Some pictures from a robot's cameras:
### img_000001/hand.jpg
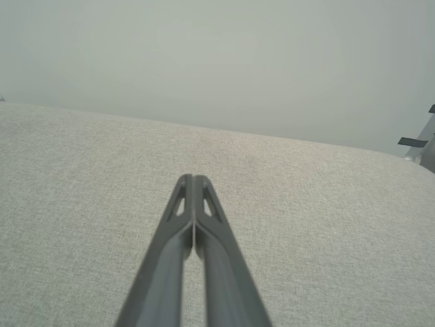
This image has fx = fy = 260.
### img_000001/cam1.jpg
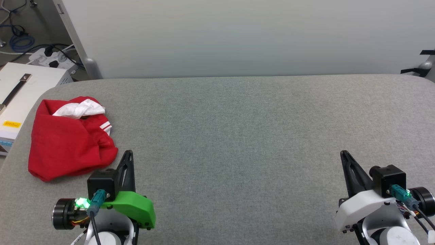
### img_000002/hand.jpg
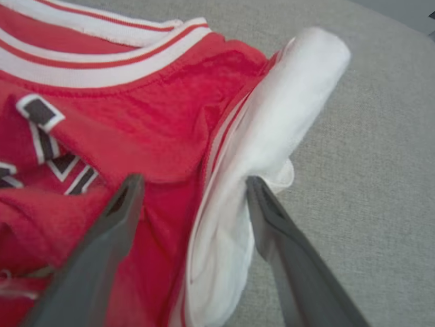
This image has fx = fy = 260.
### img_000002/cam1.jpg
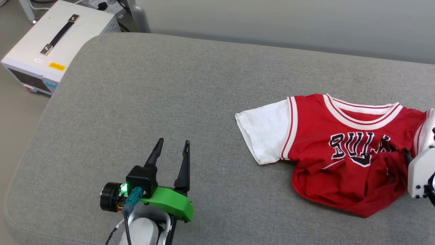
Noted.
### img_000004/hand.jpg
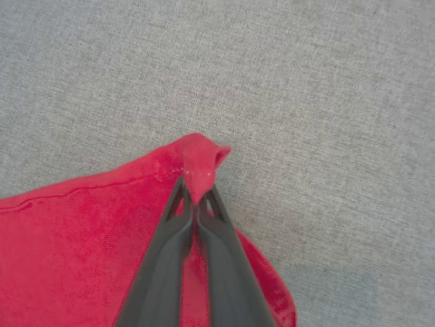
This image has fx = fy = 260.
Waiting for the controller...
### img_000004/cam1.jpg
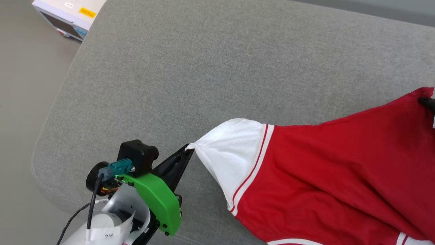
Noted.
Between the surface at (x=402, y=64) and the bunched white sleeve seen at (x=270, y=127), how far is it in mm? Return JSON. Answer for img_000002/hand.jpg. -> {"estimate_mm": 208}
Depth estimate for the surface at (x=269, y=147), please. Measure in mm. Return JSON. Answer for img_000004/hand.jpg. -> {"estimate_mm": 142}
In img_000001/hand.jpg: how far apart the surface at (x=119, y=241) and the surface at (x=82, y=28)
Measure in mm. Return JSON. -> {"estimate_mm": 556}
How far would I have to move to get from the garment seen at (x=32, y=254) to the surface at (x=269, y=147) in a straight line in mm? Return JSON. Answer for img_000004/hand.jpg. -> {"estimate_mm": 143}
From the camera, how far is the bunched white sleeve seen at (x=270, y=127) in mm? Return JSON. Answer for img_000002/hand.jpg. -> {"estimate_mm": 120}
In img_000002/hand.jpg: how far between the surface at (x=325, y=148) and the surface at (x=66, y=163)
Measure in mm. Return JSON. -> {"estimate_mm": 159}
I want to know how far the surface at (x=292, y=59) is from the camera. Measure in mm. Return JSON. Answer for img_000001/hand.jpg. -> {"estimate_mm": 580}
